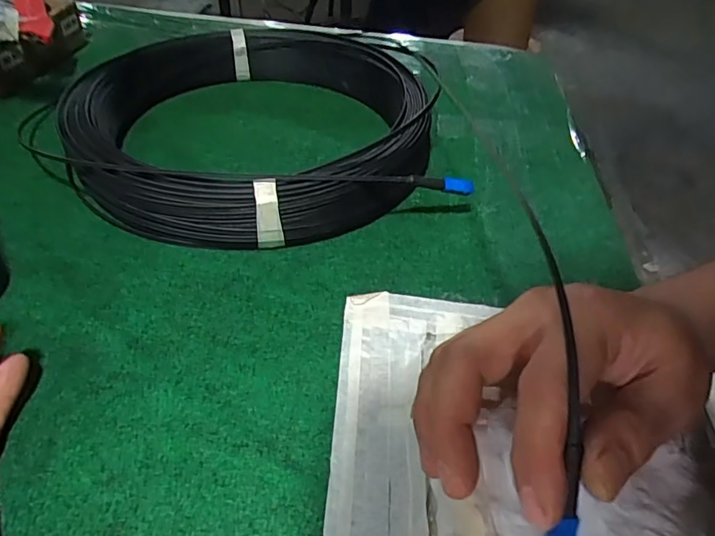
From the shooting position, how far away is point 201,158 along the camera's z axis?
44.7 centimetres

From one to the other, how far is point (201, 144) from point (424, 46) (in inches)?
13.63

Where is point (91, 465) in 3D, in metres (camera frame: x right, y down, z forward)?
(-0.130, 0.097, 0.249)

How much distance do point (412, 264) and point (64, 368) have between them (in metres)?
0.228

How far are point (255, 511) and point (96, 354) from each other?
0.445 feet

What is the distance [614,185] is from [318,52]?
1710 millimetres

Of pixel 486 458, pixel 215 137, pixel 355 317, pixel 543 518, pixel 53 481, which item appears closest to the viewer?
pixel 543 518

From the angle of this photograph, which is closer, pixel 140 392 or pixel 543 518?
pixel 543 518

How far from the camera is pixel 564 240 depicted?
394mm

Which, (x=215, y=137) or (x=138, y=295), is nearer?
(x=138, y=295)

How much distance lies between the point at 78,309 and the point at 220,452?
0.139m

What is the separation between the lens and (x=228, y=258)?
14.21 inches

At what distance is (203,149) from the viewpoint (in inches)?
17.92

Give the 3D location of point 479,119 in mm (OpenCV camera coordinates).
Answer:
(125, -153, 520)

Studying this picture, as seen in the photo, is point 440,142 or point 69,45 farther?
point 69,45

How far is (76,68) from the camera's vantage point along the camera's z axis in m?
0.552

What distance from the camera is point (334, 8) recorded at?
2.405 meters

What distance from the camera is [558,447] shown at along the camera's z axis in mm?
173

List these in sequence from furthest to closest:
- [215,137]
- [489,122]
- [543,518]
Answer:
1. [489,122]
2. [215,137]
3. [543,518]

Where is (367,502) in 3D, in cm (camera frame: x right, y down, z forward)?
(0.5, 11.0, 23.9)

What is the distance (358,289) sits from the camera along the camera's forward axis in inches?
13.58

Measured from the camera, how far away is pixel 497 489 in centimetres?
21.2

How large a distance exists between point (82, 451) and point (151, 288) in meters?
0.114
